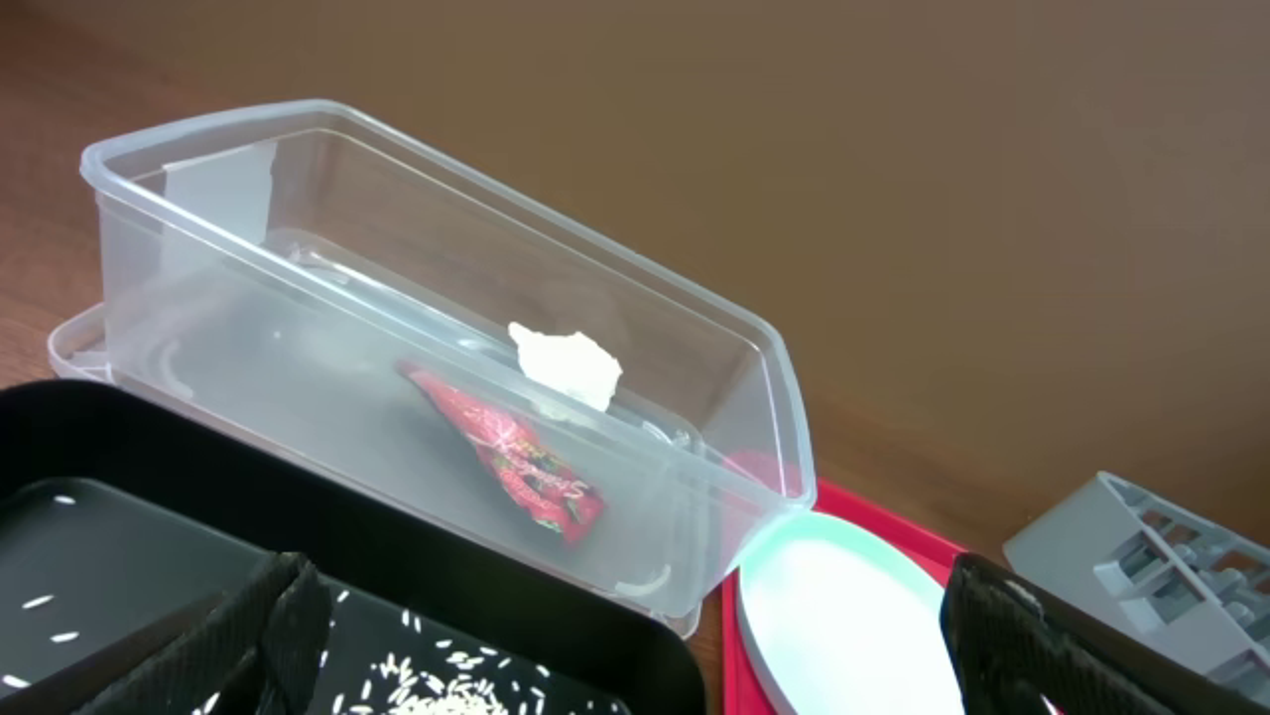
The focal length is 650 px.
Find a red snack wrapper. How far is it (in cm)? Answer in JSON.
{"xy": [548, 493], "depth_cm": 28.1}
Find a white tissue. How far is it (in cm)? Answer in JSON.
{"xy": [566, 364], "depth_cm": 37.7}
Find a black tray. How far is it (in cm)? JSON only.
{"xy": [191, 503], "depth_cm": 24.5}
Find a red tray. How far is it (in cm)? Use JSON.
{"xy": [933, 553], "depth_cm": 47.8}
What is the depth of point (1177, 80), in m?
0.514
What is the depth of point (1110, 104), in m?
0.524
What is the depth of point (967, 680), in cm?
8.8
